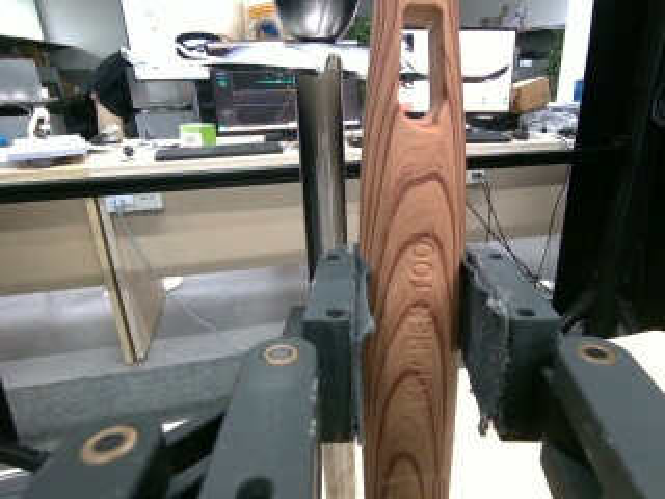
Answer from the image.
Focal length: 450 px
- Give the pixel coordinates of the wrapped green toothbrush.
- I can't answer that: there isn't a wrapped green toothbrush in the photo.
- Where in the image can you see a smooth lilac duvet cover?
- I don't see any smooth lilac duvet cover in this image.
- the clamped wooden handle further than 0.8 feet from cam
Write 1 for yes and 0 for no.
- 0
